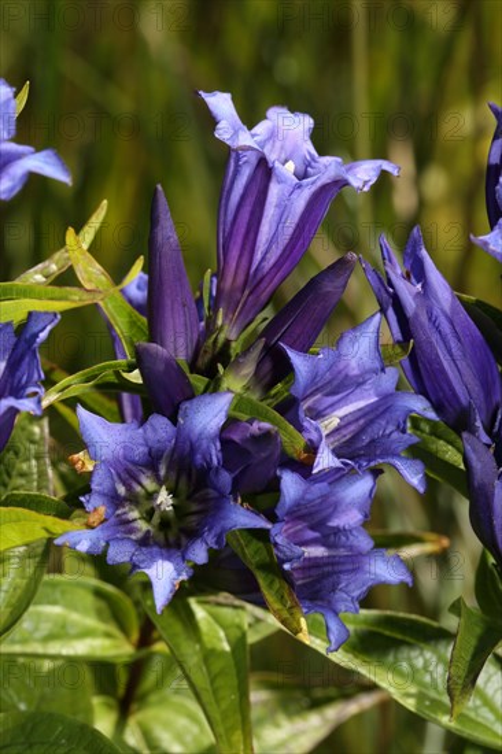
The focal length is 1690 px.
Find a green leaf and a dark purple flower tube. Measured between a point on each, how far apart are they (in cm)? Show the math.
Green leaf: pixel (114, 298), depth ~ 29.0 cm
Dark purple flower tube: pixel (270, 204), depth ~ 29.1 cm
Gap in the image plane ~ 3.1 cm
Depth gap = 29.1 - 29.0 = 0.1 cm
Total distance = sqrt(gap in the image plane**2 + depth gap**2) = sqrt(3.1**2 + 0.1**2) = 3.1 cm
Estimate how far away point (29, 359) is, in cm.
26.5
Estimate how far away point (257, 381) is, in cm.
28.7
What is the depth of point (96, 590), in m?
0.338
